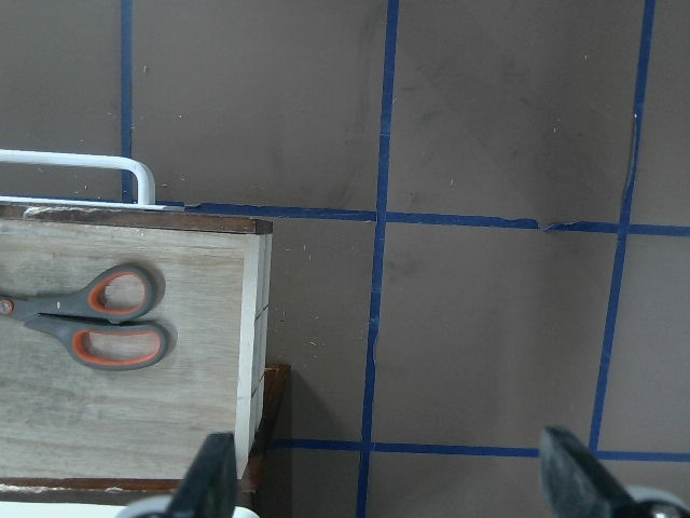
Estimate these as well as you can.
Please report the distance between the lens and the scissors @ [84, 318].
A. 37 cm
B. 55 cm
A. 37 cm
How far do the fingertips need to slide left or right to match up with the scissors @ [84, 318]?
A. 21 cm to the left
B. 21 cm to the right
A. 21 cm to the left
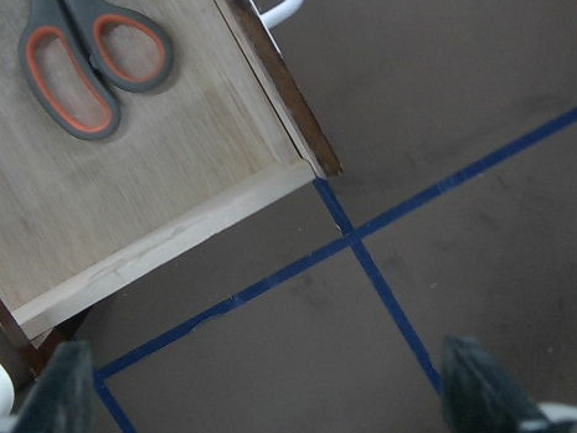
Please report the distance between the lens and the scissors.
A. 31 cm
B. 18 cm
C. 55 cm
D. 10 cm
A. 31 cm
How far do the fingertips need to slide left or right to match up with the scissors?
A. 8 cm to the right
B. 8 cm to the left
B. 8 cm to the left
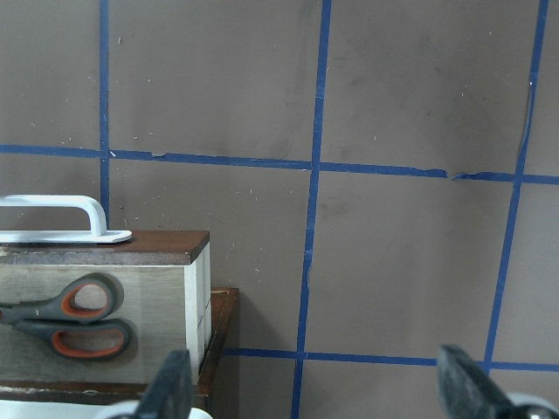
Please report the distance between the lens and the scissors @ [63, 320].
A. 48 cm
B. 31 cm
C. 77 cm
B. 31 cm
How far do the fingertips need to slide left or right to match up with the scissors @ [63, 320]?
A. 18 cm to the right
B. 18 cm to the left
B. 18 cm to the left
